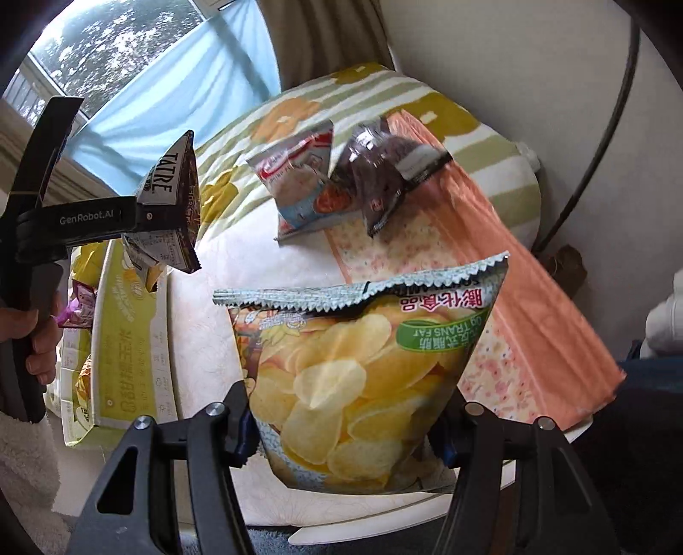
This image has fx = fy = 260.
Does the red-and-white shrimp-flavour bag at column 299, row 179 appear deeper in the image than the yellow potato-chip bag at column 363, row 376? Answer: Yep
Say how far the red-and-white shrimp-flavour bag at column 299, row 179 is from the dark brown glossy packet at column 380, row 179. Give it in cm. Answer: 8.3 cm
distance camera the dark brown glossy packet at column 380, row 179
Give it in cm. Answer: 23.4 cm
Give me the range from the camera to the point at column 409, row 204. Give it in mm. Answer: 282 mm
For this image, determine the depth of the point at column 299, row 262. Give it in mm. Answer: 295 mm
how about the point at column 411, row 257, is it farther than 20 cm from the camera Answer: Yep
